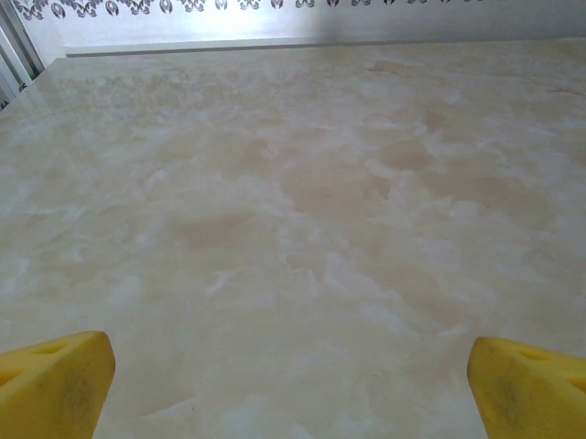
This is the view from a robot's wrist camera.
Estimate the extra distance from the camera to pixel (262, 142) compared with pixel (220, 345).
0.111 meters
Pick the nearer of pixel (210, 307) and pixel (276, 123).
pixel (210, 307)
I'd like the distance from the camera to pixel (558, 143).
0.263 meters
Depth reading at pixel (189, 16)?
0.392 meters
